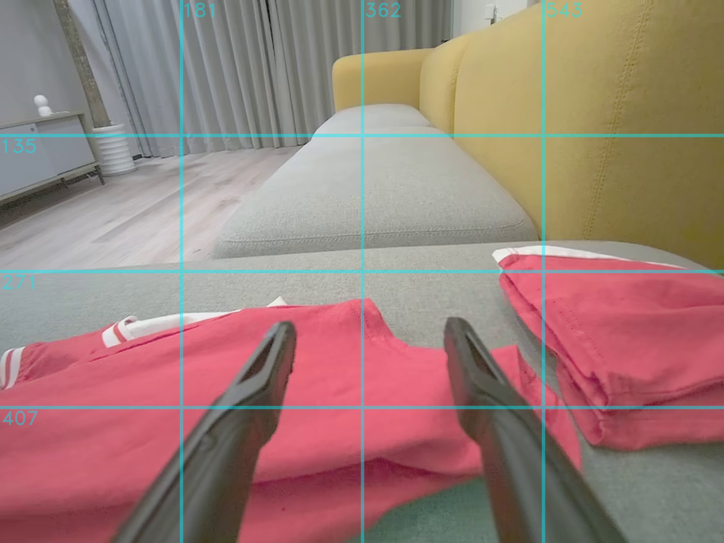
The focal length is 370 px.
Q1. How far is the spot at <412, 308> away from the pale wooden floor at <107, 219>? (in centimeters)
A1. 216.5 cm

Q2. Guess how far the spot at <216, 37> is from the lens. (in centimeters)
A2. 327.6 cm

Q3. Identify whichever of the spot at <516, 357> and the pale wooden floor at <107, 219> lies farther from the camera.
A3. the pale wooden floor at <107, 219>

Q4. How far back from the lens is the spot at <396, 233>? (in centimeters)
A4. 57.9 cm

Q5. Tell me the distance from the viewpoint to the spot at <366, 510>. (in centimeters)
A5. 14.0 cm

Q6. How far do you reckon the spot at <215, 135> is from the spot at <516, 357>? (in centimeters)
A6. 396.8 cm

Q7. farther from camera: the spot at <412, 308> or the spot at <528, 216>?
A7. the spot at <528, 216>

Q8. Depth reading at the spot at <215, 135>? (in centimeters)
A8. 363.3 cm

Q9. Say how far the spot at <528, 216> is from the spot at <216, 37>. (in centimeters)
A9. 357.0 cm

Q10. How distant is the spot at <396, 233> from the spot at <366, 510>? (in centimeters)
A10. 46.8 cm

